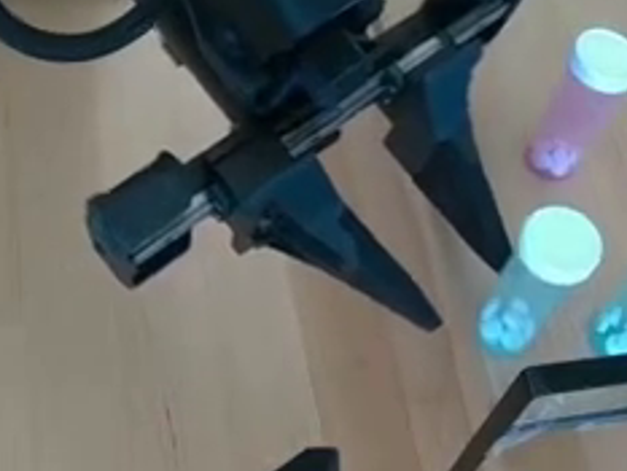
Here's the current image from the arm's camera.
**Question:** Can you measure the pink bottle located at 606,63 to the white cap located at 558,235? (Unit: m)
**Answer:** 0.09 m

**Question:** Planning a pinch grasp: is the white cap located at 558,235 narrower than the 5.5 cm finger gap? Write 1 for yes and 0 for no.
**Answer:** 1

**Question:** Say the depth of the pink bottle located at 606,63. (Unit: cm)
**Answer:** 32 cm

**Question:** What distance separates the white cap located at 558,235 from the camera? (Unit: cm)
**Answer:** 28 cm

